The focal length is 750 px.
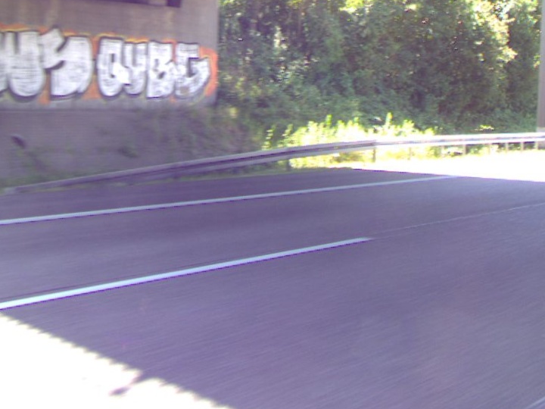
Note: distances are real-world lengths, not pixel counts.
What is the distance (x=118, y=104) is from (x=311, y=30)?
12063mm

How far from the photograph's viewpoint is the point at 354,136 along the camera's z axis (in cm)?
2513

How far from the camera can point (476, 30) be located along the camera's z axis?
36540 mm

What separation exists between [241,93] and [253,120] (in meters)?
2.37

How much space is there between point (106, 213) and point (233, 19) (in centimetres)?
2400

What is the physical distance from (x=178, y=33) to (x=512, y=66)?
71.3 ft

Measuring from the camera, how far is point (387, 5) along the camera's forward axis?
32.4 meters

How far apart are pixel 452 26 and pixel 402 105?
15.9 ft

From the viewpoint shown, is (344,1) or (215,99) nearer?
(215,99)

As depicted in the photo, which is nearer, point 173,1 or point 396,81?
point 173,1

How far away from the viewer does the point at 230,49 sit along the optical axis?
103 feet

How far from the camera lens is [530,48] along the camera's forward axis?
4154 centimetres

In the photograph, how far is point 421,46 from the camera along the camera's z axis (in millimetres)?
34449

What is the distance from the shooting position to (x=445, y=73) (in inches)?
1389

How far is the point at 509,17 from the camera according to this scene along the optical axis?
117 ft

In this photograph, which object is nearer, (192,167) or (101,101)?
(192,167)

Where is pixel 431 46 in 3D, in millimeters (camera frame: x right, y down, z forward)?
(6998, -6833, 34700)

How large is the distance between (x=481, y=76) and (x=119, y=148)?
70.0 ft

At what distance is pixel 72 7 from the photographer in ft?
71.4

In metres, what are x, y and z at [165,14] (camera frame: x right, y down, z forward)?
(-3.56, -6.10, 24.62)

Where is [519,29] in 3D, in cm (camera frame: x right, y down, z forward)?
(1223, -848, 3948)

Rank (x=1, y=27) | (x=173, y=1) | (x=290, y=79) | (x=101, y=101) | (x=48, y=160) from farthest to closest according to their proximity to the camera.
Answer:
(x=290, y=79) > (x=173, y=1) > (x=101, y=101) > (x=1, y=27) > (x=48, y=160)

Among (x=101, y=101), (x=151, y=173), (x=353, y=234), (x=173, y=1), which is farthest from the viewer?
(x=173, y=1)
